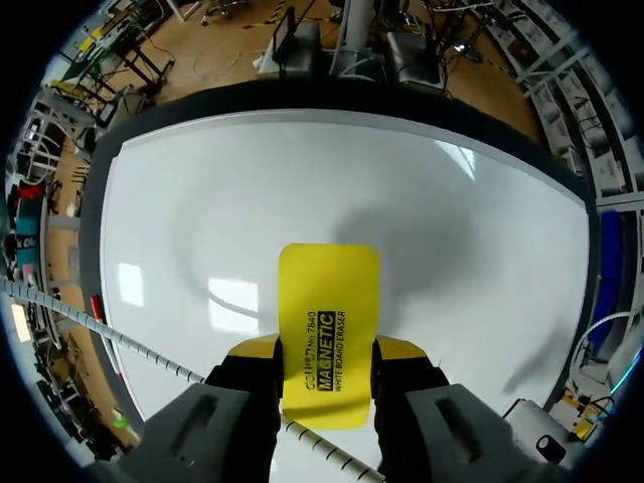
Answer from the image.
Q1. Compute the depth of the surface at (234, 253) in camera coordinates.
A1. 17.4 cm.

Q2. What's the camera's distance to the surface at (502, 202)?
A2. 17.3 cm.

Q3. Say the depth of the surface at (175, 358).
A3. 17.4 cm.

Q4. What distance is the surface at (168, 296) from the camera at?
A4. 17.4 cm.

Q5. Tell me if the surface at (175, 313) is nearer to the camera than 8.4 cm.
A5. No.

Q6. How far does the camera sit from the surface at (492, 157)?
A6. 17.3 cm.

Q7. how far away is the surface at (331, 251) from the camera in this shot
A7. 9.1 cm.

